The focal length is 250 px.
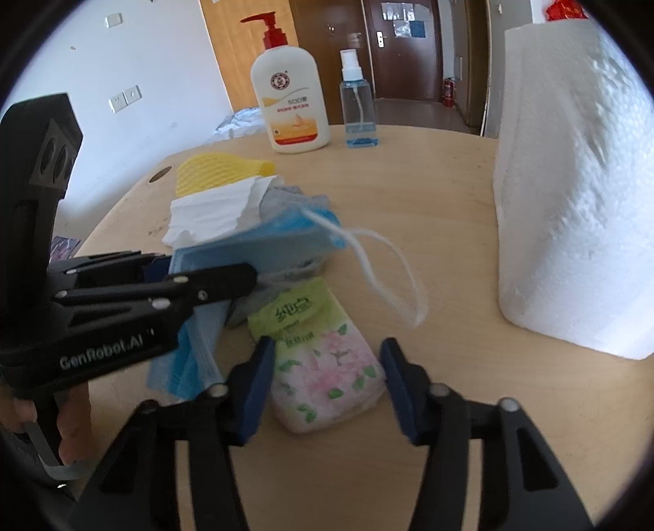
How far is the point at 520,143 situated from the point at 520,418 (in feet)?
0.512

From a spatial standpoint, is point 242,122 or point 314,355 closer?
point 314,355

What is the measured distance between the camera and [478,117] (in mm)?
1830

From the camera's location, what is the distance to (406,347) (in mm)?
126

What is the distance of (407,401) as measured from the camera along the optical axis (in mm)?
74

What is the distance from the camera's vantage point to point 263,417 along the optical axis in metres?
0.113

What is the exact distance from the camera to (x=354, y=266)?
0.165 metres

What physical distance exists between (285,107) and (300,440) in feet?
1.030

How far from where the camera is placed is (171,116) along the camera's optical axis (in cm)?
94.4

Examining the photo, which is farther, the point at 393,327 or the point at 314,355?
the point at 393,327

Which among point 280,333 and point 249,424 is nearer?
point 249,424

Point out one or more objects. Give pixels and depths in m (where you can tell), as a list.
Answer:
- paper roll (572, 196)
- tissue pack (323, 360): 0.109 m

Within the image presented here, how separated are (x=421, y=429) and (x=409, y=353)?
6.4cm

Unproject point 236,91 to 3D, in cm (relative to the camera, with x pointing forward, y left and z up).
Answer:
(124.2, 60.6, 124.2)

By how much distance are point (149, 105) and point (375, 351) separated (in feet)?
4.774

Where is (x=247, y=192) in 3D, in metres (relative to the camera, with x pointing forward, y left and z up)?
(0.196, 0.068, 0.072)

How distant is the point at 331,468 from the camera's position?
93mm

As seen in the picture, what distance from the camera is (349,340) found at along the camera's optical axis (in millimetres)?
114
